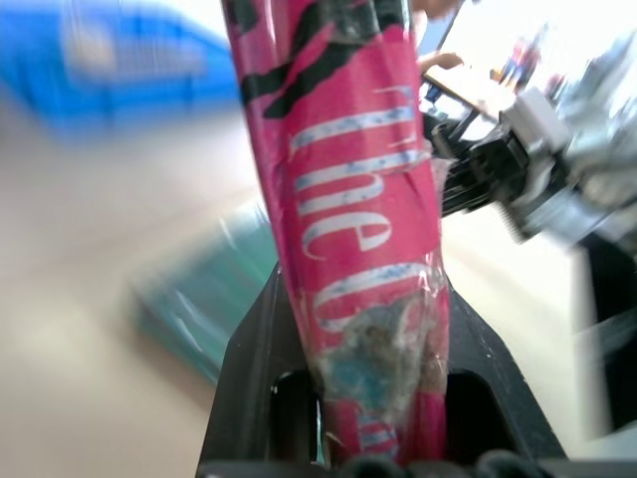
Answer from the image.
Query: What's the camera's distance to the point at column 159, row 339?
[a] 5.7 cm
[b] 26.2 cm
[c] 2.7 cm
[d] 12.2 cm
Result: [b]
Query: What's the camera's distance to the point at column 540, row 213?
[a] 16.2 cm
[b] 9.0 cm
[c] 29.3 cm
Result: [c]
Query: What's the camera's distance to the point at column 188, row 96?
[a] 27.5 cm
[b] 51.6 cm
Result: [b]
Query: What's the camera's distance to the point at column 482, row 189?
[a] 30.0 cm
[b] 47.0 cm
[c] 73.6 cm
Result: [a]
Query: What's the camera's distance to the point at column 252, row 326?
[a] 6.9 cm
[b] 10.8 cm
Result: [a]
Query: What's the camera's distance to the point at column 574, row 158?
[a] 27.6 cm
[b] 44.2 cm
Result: [a]
